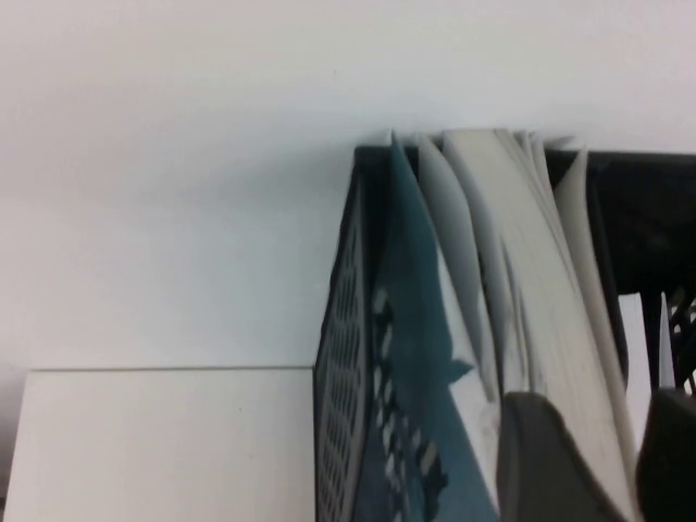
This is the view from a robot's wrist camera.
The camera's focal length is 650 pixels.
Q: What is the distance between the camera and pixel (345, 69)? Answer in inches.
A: ~8.8 in
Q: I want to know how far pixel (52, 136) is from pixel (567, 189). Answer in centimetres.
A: ~19.6 cm
